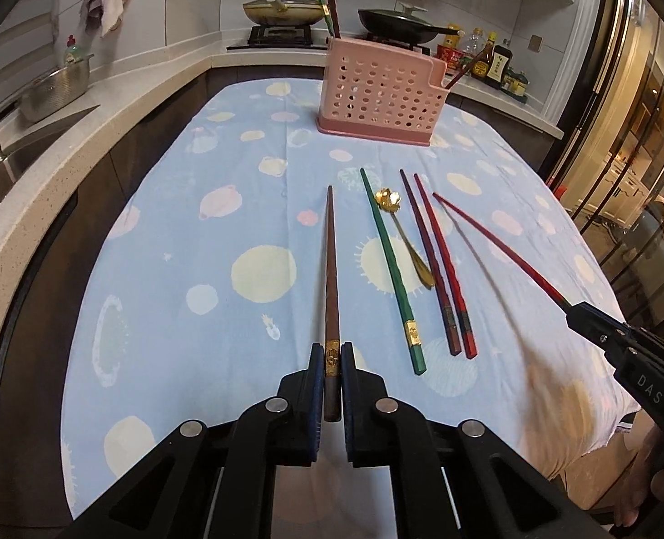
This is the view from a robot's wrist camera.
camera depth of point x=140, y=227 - 22.2 centimeters
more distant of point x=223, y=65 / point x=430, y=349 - point x=223, y=65
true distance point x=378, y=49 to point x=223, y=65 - 57.6 centimeters
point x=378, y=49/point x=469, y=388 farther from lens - point x=378, y=49
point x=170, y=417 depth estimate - 13.3 centimeters
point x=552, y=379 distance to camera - 18.0 centimeters
